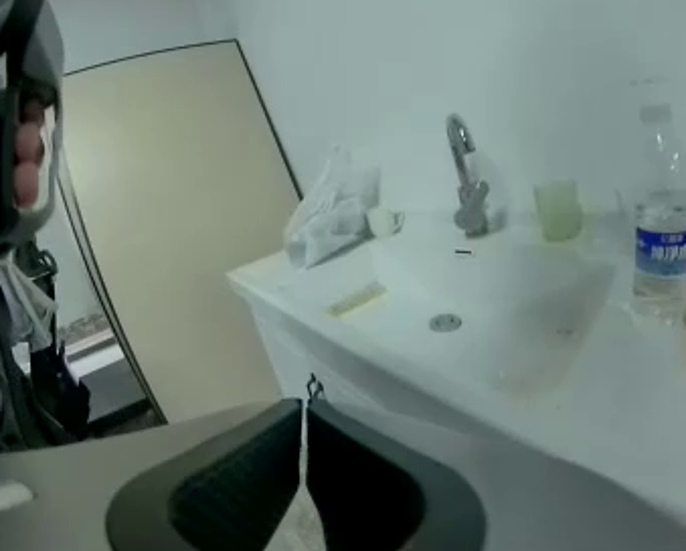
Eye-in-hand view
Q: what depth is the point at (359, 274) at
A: 33.0 in
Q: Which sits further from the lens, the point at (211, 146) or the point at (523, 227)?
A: the point at (211, 146)
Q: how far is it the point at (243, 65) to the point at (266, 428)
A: 62.1 in
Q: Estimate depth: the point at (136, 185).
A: 40.0 in
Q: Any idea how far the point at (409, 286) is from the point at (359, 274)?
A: 5.8 in
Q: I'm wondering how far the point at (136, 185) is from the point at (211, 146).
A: 13.9 in
